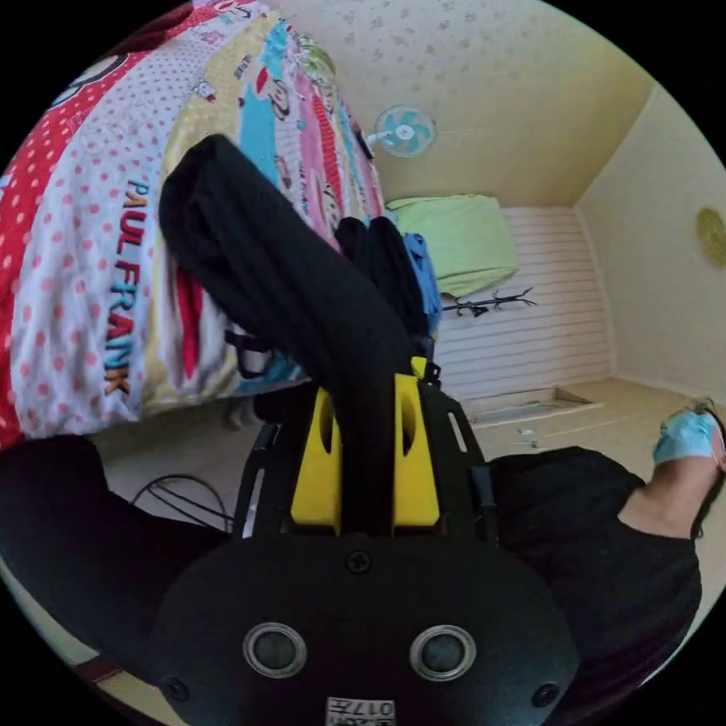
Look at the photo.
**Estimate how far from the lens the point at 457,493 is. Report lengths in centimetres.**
approx. 6.3 cm

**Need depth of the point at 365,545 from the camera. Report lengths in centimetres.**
approx. 4.6 cm

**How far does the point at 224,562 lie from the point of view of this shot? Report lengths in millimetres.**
approx. 38 mm

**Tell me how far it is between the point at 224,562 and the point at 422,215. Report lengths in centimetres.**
approx. 227.8 cm

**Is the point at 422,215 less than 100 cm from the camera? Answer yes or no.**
no

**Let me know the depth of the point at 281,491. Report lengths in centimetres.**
approx. 6.4 cm

